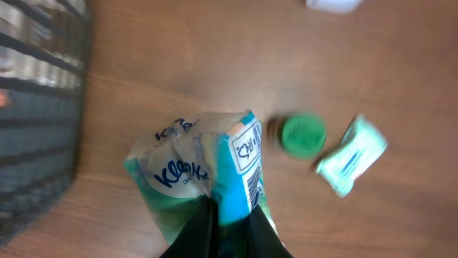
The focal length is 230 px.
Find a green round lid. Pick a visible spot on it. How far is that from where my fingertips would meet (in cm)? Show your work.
Where the fingertips would meet: pixel (227, 212), depth ≈ 9.5 cm
Green round lid: pixel (303, 130), depth ≈ 33.3 cm
Forward = object depth - fingertip depth = 33.3 - 9.5 = 23.8 cm
Right of the fingertips ≈ 10.6 cm
Down from the fingertips ≈ -3.3 cm
Total distance = sqrt(forward^2 + right^2 + down^2) = sqrt(23.8^2 + 10.6^2 + (-3.3)^2) = 26.3 cm
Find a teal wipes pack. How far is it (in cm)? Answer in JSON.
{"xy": [222, 157], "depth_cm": 7.6}
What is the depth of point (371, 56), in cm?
42.7
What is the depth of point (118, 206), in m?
0.40
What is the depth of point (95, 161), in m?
0.39
